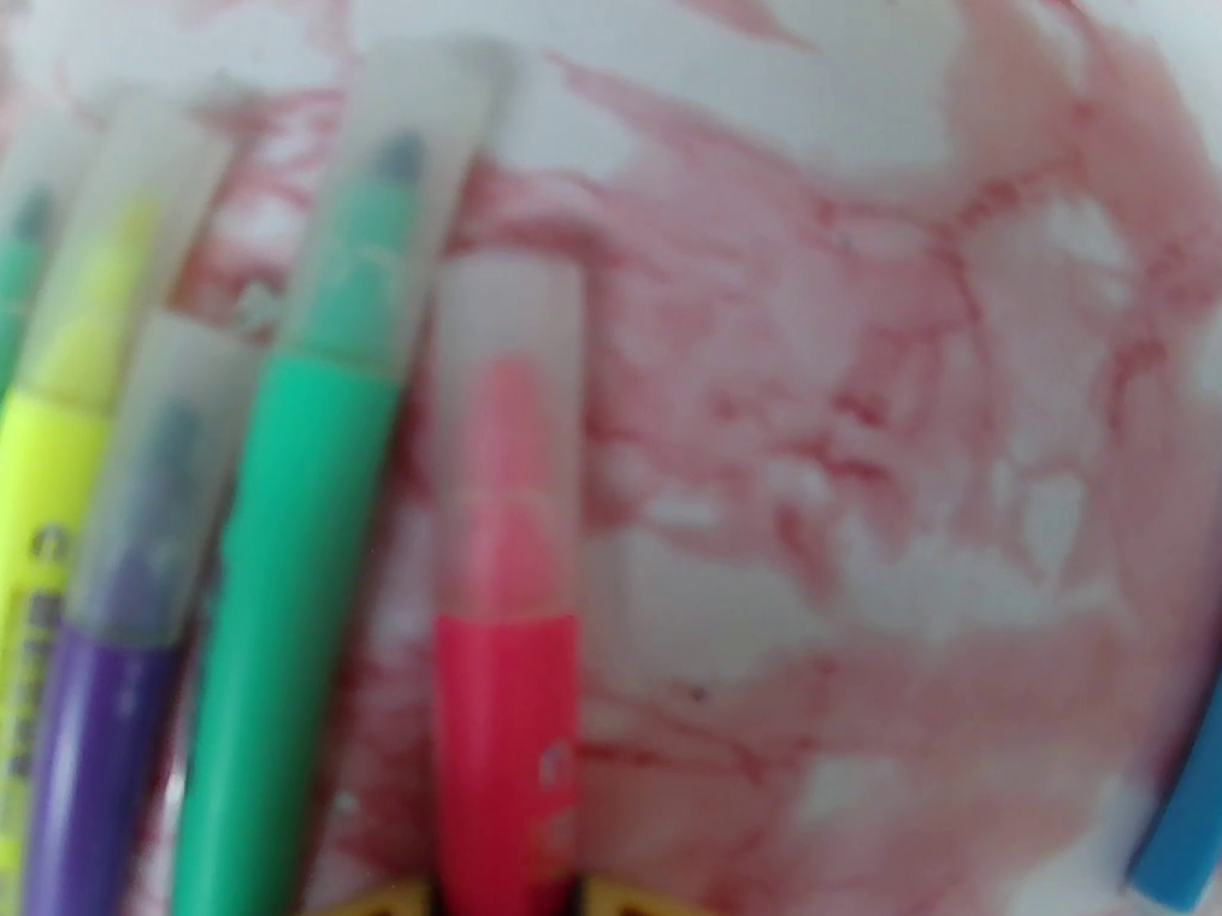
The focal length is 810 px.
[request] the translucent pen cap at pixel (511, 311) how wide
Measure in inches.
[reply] 0.6 inches
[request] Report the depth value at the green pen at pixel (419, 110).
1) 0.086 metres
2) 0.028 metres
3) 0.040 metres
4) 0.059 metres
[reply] 1
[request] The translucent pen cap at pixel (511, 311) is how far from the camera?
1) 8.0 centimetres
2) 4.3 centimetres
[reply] 1
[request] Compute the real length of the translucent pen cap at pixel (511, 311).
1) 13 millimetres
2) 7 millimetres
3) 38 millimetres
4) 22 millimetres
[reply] 3
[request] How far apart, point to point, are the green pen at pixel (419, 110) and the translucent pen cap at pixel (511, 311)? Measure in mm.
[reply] 30 millimetres
